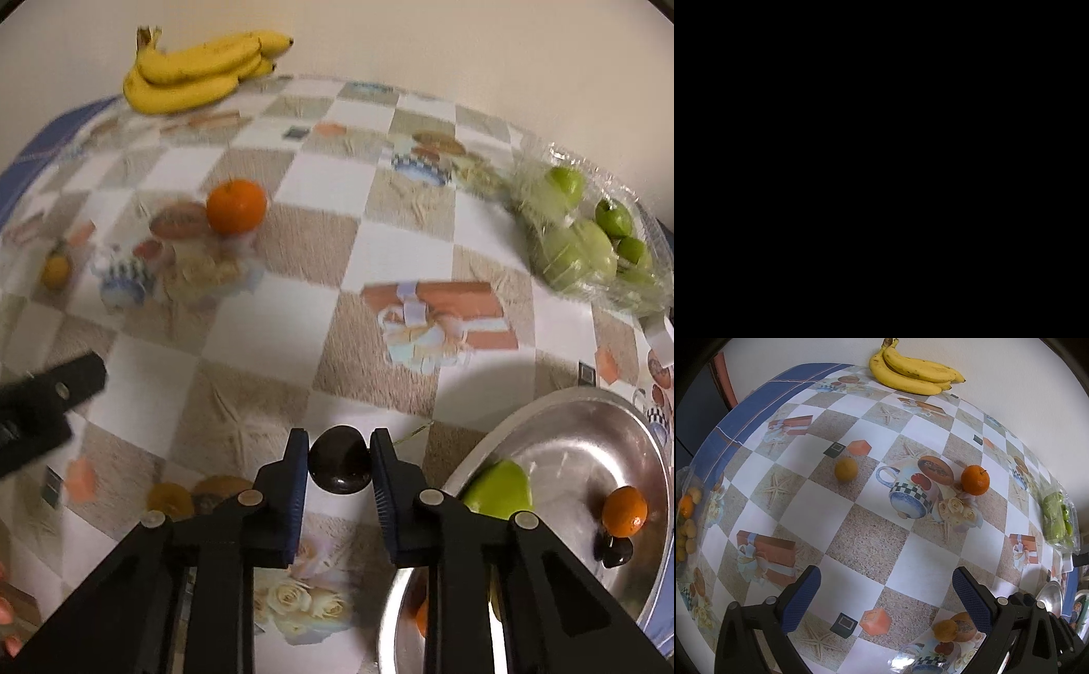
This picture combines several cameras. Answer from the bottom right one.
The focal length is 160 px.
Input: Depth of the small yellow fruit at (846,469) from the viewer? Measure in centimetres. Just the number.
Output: 15.5
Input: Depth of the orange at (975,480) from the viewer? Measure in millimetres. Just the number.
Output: 165
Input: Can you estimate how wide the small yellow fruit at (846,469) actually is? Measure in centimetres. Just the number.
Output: 2.6
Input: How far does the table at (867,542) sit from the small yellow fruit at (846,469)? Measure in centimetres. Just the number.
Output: 7.9
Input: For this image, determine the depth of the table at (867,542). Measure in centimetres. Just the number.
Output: 15.7
